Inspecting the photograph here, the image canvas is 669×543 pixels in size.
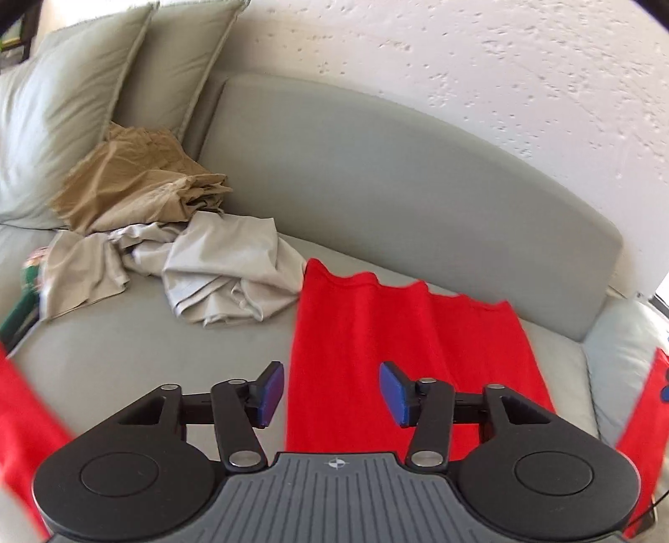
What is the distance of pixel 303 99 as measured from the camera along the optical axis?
462 millimetres

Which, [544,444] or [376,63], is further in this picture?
[376,63]

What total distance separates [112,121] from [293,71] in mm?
370

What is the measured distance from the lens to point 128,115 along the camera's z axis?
380mm

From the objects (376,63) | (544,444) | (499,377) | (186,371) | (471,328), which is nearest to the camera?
(544,444)

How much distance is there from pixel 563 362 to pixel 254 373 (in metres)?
0.49

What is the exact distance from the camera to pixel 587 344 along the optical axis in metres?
0.47

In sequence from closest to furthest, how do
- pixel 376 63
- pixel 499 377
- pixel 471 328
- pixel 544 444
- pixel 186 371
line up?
pixel 544 444, pixel 186 371, pixel 499 377, pixel 471 328, pixel 376 63

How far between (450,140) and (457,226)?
5.81 inches

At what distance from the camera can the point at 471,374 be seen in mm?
356

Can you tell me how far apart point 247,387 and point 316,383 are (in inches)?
8.06

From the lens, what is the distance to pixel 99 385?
218 millimetres

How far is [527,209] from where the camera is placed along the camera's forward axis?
1.494 ft

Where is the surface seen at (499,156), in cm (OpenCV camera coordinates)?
(28.0, -23.6, 44.9)

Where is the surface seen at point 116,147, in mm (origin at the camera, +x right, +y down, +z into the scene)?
(-343, -224, 348)

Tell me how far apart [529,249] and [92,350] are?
650 mm

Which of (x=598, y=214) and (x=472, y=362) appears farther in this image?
(x=598, y=214)

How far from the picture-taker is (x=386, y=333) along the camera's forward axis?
1.222ft

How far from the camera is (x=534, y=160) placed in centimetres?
50.4

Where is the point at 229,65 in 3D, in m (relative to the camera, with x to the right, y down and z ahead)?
(-0.243, -0.506, 0.522)

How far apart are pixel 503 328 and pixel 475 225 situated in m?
0.18

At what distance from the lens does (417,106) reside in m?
0.51

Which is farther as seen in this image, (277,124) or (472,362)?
(277,124)
